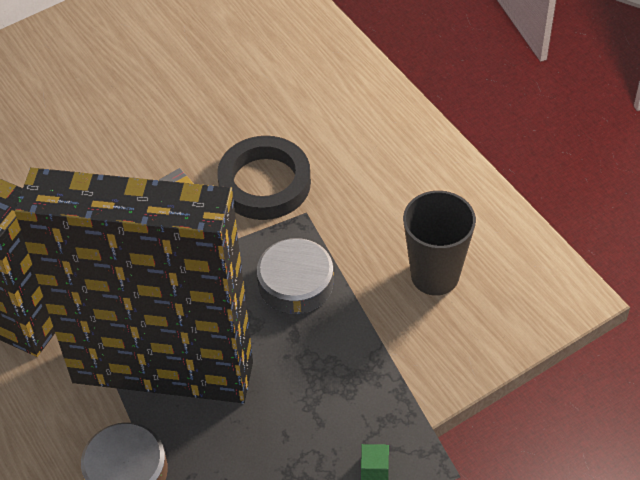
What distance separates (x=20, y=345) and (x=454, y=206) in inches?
19.62

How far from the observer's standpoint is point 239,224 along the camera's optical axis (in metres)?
1.590

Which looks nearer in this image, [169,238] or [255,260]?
[169,238]

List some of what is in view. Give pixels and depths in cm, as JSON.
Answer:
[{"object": "box", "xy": [140, 281], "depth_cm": 128.4}, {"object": "can", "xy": [295, 276], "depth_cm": 150.0}]

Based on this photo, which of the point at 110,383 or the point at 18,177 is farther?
the point at 18,177

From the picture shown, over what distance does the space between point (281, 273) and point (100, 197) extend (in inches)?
12.79

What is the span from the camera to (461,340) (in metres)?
1.487

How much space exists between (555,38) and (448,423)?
4.982ft

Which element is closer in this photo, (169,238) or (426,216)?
(169,238)

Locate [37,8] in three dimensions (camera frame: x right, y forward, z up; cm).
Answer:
(-37.6, 180.5, 30.8)

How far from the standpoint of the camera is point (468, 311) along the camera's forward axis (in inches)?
59.42

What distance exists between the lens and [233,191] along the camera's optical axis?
158.8cm

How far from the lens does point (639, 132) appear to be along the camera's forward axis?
8.624ft

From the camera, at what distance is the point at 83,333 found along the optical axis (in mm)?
1377

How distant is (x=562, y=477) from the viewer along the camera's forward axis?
2.196m

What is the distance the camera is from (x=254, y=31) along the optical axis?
1778 mm

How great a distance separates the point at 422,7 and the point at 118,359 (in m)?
1.621

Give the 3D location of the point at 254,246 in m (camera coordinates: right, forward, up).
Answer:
(-0.076, 1.569, -0.008)
